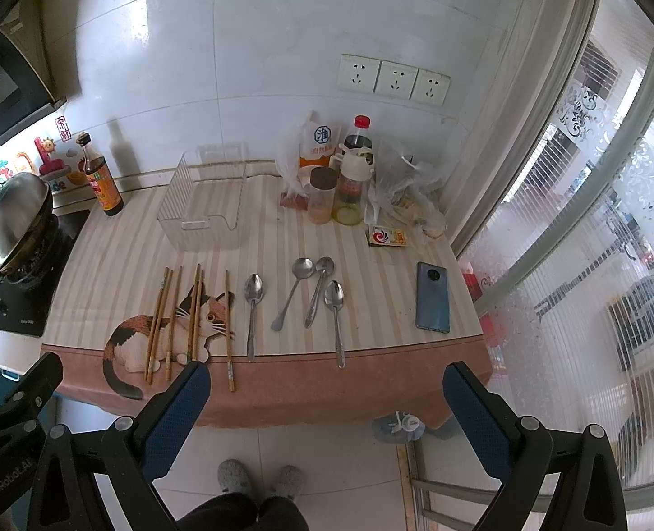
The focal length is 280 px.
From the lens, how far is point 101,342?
0.385 meters

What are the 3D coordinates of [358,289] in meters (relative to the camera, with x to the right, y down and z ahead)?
(0.059, 0.044, 0.518)

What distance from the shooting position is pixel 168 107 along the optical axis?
481 mm

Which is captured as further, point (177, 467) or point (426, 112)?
point (177, 467)

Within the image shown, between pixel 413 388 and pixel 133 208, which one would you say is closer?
pixel 413 388

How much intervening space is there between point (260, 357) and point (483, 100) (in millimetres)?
702

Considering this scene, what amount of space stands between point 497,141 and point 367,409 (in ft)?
2.028

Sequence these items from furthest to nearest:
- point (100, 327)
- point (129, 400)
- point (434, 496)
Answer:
point (434, 496) > point (100, 327) > point (129, 400)

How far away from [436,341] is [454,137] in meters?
0.514

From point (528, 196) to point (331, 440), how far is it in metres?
1.084

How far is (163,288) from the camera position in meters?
0.465

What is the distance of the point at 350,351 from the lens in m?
0.445

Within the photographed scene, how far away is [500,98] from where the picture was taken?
1.398 ft

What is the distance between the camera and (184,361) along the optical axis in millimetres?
397

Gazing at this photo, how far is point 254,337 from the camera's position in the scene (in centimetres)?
44.0

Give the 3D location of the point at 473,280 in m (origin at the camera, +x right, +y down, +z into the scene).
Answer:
(0.396, 0.036, 0.682)

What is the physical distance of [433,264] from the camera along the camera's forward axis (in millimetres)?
578

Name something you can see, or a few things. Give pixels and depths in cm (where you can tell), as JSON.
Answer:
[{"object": "clear plastic bin", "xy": [205, 203]}, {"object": "soy sauce bottle", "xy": [101, 180], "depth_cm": 47.9}, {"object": "blue phone", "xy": [434, 301], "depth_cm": 51.5}]
